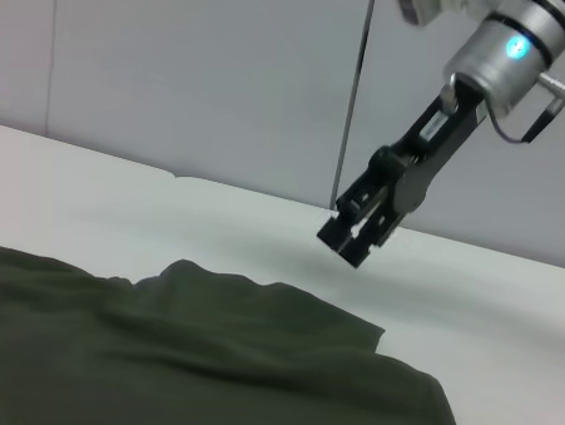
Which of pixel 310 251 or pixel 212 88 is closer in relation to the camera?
pixel 310 251

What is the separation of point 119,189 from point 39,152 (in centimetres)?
14.5

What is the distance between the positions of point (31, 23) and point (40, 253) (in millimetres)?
439

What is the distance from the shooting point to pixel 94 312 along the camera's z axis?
520 millimetres

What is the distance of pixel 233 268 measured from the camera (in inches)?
25.60

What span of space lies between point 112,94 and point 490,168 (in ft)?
1.479

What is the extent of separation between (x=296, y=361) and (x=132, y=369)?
0.338 ft

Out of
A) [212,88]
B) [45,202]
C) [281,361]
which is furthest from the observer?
[212,88]

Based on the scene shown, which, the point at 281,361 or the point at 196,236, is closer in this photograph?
the point at 281,361

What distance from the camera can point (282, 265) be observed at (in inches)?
26.59

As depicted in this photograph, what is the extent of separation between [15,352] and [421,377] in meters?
0.257

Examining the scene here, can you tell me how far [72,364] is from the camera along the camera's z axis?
455 millimetres

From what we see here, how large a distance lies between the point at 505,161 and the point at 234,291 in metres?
0.355

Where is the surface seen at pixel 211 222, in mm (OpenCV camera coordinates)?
(-71, 10, 756)

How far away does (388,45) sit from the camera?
0.808 meters

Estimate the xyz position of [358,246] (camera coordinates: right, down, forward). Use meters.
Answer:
(0.055, 0.025, 0.558)

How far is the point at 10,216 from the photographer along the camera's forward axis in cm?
67.6

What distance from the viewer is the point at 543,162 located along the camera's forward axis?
788mm

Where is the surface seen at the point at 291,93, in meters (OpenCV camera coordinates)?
(0.010, -0.133, 0.854)

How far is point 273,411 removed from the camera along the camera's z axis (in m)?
0.442

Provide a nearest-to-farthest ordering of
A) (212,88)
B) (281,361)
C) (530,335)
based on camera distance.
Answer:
(281,361) → (530,335) → (212,88)

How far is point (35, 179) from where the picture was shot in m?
0.789

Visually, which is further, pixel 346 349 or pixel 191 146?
pixel 191 146
